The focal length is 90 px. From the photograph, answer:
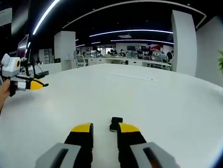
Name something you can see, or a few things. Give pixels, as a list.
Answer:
- white pillar (184,44)

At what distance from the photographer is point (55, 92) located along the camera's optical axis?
26.4 centimetres

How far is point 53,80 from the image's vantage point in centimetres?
40.8

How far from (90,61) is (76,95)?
3236mm

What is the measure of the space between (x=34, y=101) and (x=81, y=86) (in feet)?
0.635

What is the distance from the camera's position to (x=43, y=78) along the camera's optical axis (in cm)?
47.9

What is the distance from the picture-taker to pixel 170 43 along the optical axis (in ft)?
14.004

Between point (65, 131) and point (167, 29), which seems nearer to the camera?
point (65, 131)

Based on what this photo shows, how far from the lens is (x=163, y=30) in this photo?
11.238ft

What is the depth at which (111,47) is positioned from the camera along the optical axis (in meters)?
5.494

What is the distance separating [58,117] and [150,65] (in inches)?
120.17

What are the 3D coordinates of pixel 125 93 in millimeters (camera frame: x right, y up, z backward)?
(44, -30, -271)

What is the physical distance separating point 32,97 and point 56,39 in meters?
5.801

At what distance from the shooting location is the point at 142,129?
13.0cm

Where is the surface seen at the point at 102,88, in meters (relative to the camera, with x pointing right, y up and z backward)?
(-0.032, -0.016, -0.312)

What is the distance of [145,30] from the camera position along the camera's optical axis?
3.883 metres

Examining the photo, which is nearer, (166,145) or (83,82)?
(166,145)

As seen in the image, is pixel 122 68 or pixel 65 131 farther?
pixel 122 68
